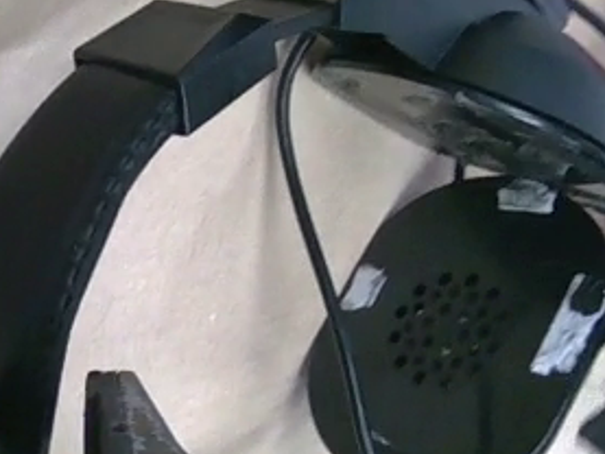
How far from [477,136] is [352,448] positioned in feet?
0.299

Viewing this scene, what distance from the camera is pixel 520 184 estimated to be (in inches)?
10.20

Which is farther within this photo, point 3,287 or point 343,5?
point 343,5

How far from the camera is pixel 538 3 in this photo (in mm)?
219

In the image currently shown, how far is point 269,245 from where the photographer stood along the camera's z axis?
253 millimetres

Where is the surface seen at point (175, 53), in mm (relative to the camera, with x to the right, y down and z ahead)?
(-21, -28, 153)

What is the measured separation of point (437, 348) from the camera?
26.1cm

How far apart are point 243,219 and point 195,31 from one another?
0.089 m

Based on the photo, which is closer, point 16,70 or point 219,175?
point 16,70

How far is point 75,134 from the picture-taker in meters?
0.145

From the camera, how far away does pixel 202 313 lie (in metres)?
0.241

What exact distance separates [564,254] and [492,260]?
18 mm

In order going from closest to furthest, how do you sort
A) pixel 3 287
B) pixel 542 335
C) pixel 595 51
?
pixel 3 287
pixel 542 335
pixel 595 51

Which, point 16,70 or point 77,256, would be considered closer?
point 77,256

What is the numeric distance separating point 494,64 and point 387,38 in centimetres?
2.5

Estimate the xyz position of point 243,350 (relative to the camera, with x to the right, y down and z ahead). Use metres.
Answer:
(-0.017, 0.034, 0.258)

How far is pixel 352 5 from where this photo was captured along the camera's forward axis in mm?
179

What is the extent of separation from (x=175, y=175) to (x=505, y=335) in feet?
0.319

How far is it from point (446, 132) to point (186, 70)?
0.090m

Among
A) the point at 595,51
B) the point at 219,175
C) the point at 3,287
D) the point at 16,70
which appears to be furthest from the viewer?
the point at 595,51

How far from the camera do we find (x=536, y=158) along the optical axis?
222mm

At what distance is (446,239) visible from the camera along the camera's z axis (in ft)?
0.886

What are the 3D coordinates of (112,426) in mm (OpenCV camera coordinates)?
(-24, 25, 116)
